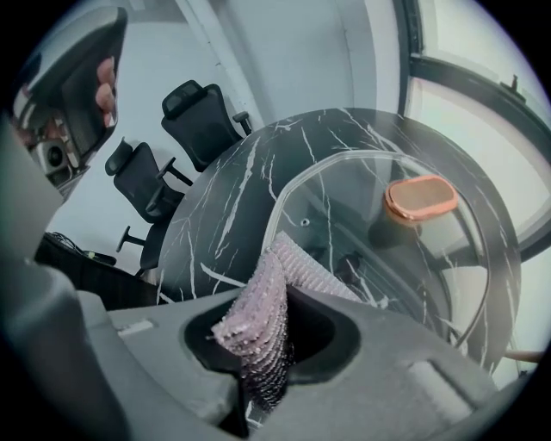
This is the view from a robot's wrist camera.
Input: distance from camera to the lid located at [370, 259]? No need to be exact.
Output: 5 inches
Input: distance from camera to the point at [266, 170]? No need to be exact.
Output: 10 inches
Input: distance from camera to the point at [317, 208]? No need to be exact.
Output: 7 inches
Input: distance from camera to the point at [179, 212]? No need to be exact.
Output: 12 inches
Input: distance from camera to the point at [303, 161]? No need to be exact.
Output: 9 inches
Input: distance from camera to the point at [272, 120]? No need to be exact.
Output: 34 inches
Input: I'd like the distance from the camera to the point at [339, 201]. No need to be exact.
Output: 6 inches
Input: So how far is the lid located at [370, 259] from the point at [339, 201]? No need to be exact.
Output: 3 inches
